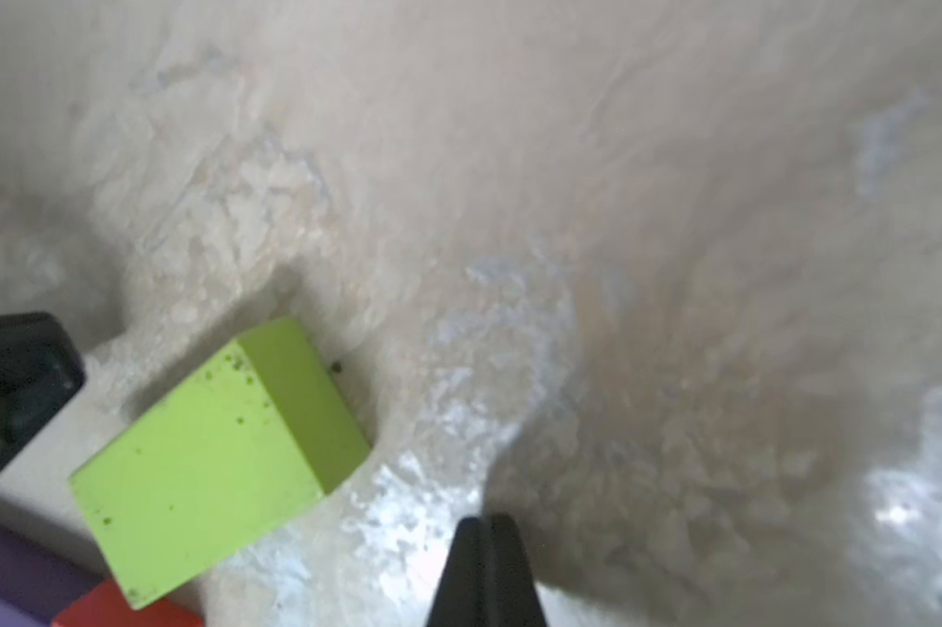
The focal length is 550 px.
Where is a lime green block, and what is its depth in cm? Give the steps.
Location: (248, 444)
Endpoints: (171, 392), (258, 537)
Size in pixels = √((258 − 171)² + (537 − 392)²) = 169 px
Real size ≈ 2.9 cm
Distance from the camera = focal length × real size ÷ size in pixels = 550 × 2.9 ÷ 169 = 9.4 cm
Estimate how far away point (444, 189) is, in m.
0.09
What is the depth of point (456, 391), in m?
0.10
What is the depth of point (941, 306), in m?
0.07
